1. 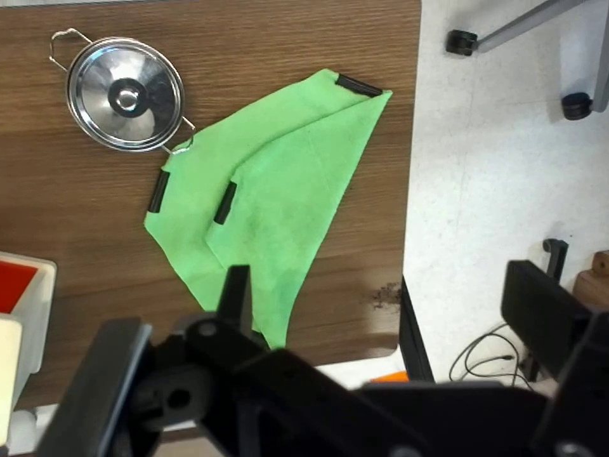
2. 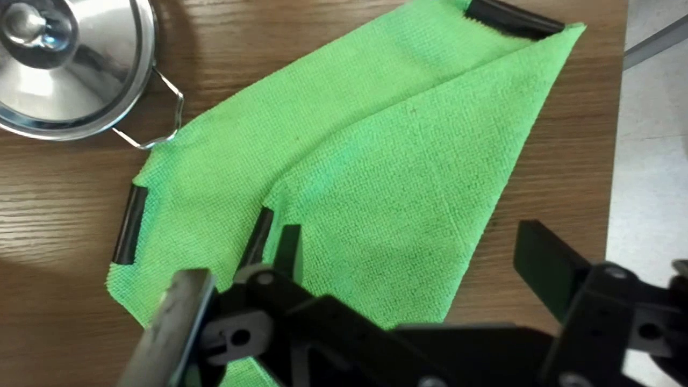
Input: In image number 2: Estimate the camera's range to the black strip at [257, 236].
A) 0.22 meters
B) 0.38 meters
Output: A
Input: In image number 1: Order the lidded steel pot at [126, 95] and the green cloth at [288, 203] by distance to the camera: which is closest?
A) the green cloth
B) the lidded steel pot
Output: B
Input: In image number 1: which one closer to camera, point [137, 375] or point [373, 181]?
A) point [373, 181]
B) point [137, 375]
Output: B
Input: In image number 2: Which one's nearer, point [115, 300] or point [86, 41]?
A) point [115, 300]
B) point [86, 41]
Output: B
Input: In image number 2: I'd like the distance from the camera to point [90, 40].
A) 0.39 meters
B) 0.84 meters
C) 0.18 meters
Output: C
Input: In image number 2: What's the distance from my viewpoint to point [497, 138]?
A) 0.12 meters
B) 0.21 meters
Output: B
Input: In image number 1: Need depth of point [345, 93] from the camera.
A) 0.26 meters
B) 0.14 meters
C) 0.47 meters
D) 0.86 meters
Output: C
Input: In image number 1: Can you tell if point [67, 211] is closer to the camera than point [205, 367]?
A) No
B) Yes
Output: A
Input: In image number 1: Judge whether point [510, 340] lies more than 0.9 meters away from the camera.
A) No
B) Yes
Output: B
